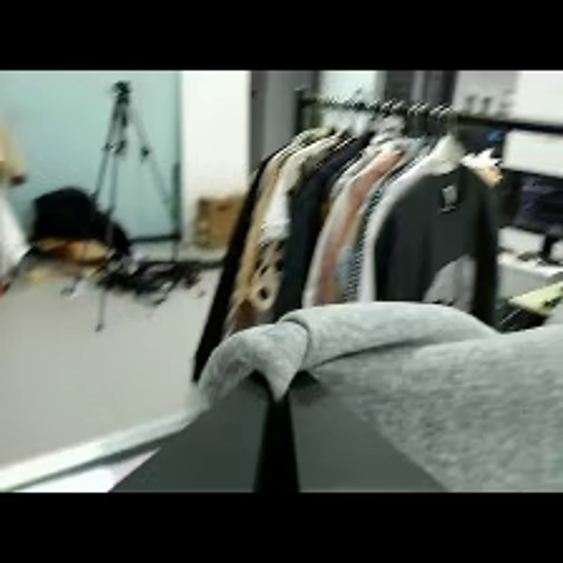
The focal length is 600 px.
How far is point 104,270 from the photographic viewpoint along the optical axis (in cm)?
355.3
